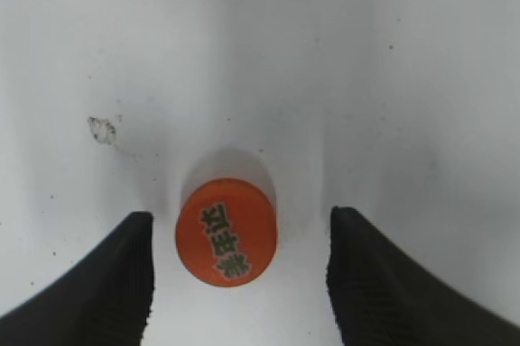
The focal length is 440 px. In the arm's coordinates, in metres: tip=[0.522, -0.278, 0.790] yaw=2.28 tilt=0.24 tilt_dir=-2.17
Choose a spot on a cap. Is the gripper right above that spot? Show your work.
Cap: at (225, 232)
Where the gripper would land: (242, 244)
Error right in the image ≈ -0.004 m
Error up in the image ≈ 0.006 m
Image right, in the arm's axes = (cos(yaw), sin(yaw)) = (cos(2.28), sin(2.28)) = (-0.651, 0.759)
Image up, in the arm's axes = (-sin(yaw), cos(yaw)) = (-0.759, -0.651)
Move = error right * image right + error up * image up = -0.004 * (-0.651, 0.759) + 0.006 * (-0.759, -0.651) = (-0.002, -0.007) m
Goal = tip + move = (0.522, -0.278) + (-0.002, -0.007) = (0.520, -0.285) m
Distance to move = sqrt((-0.002)^2 + (-0.007)^2) = 0.007 m
Lined up (within 0.02 m)? 0.007 < 0.02, so yes
